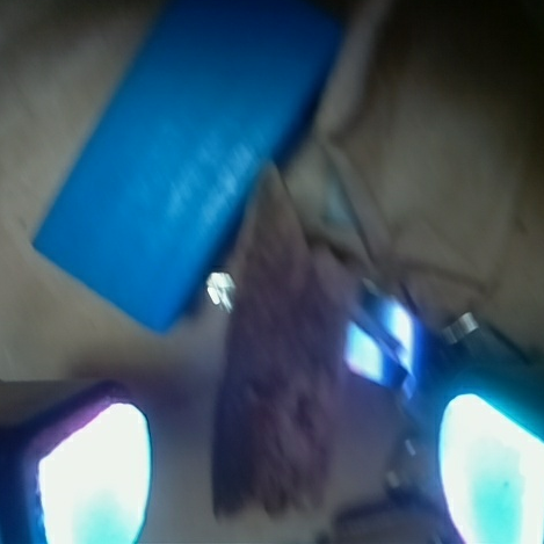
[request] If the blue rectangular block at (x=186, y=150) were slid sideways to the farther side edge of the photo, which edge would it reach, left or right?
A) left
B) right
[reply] B
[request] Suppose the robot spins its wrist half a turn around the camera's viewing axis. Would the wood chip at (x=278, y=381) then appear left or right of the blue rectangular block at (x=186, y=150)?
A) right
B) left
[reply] B
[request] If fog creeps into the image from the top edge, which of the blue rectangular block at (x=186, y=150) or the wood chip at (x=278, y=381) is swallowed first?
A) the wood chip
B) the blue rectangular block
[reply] B
